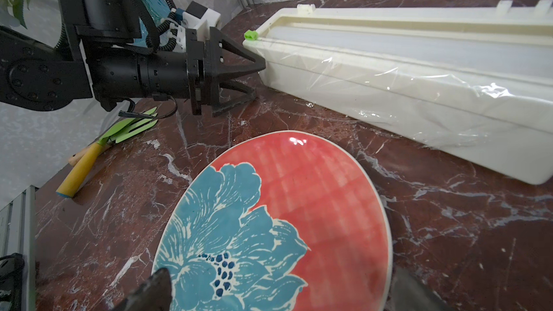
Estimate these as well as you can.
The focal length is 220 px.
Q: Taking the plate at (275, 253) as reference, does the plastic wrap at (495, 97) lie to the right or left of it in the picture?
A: right
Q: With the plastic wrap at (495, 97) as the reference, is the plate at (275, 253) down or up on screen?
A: down
